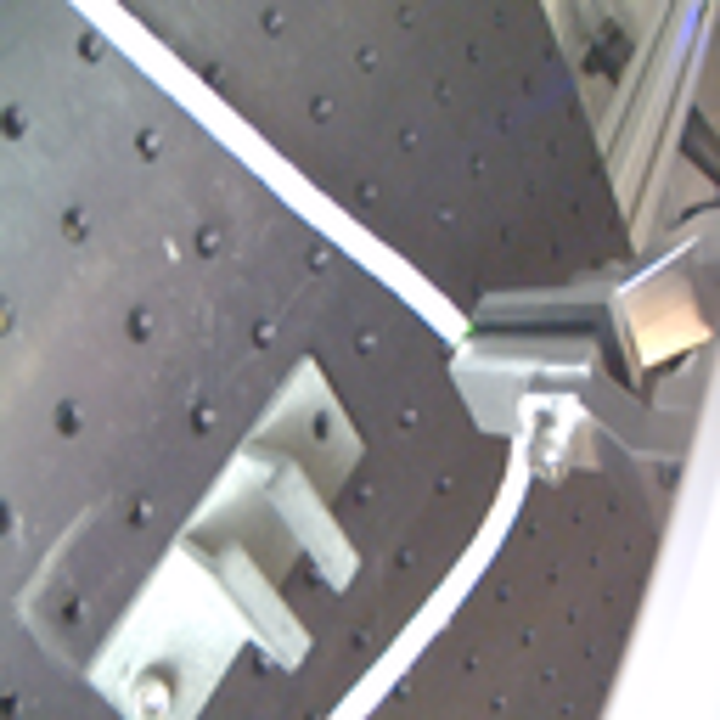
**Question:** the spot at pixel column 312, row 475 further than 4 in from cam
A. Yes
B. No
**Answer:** A

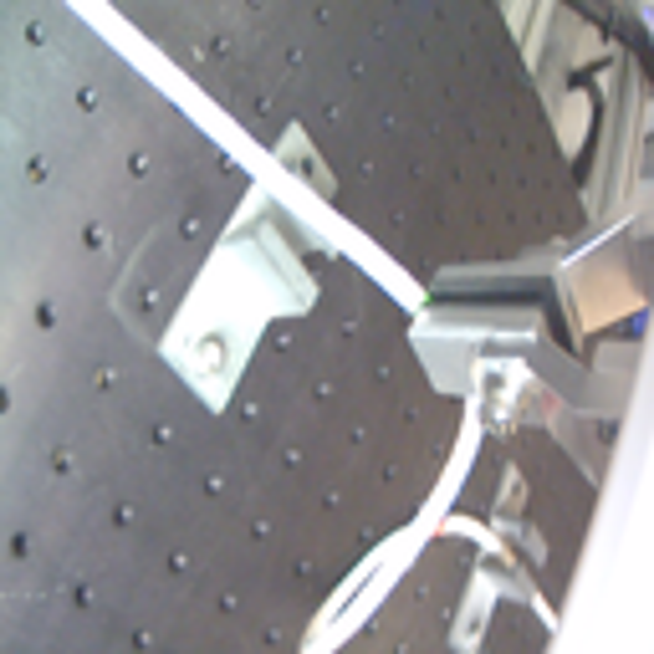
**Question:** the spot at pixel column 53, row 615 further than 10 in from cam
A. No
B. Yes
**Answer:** A

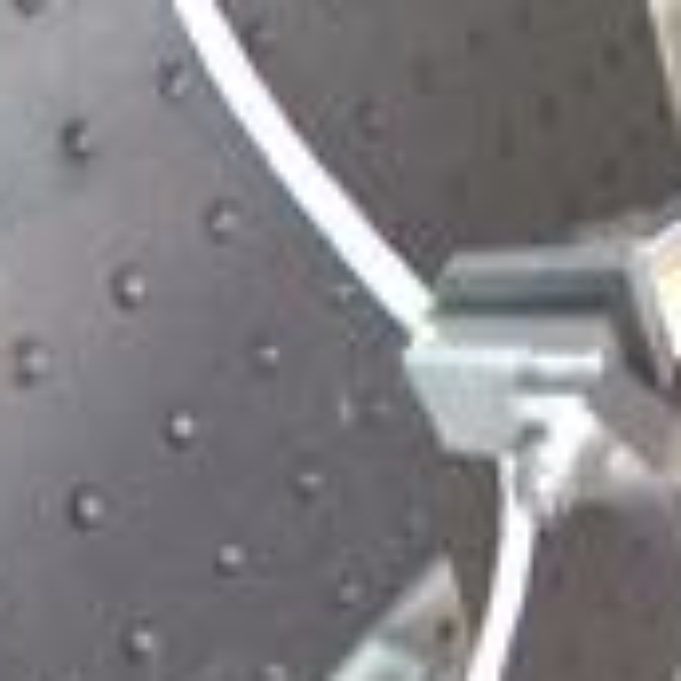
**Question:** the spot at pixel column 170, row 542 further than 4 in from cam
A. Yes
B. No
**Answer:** A

